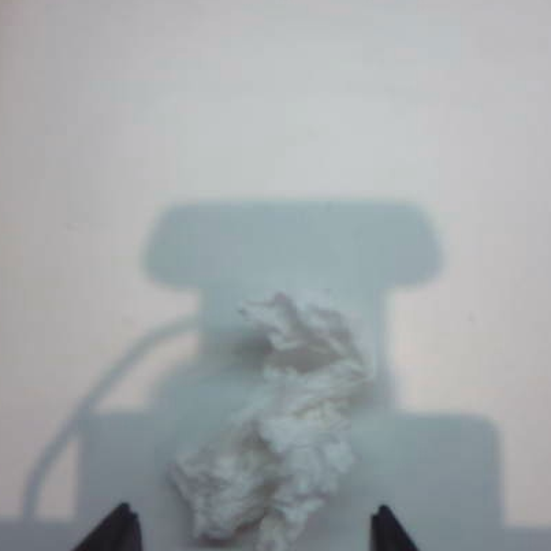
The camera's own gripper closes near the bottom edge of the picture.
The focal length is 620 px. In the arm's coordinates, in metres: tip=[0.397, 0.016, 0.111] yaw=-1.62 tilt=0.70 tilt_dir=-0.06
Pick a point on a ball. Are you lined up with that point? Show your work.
Ball: pixel (282, 432)
Spot straight below the gripper: (283, 463)
Error right in the image ≈ 0.000 m
Error up in the image ≈ 0.008 m
Image right, in the arm's axes = (cos(yaw), sin(yaw)) = (cos(-1.62), sin(-1.62)) = (-0.049, -0.999)
Image up, in the arm's axes = (-sin(yaw), cos(yaw)) = (0.999, -0.049)
Move = error right × image right + error up × image up = 0.000 × (-0.049, -0.999) + 0.008 × (0.999, -0.049) = (0.008, 0.000) m
Goal = tip + move = (0.397, 0.016) + (0.008, 0.000) = (0.405, 0.016) m
Length of the move = √(0.008² + 0.000²) = 0.008 m
Lined up (within 0.02 m)? 0.008 < 0.02, so yes
